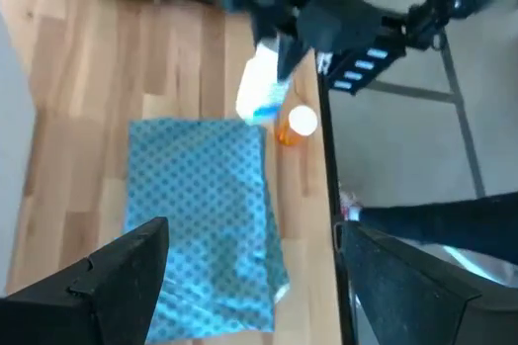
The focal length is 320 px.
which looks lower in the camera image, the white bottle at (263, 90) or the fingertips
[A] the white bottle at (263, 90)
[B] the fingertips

B

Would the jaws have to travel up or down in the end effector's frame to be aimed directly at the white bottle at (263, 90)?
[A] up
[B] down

A

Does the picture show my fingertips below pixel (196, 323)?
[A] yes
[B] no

B

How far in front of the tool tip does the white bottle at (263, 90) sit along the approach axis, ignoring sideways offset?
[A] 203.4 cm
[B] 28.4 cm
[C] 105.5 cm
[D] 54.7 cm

B

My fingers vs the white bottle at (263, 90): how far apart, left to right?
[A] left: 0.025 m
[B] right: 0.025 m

B

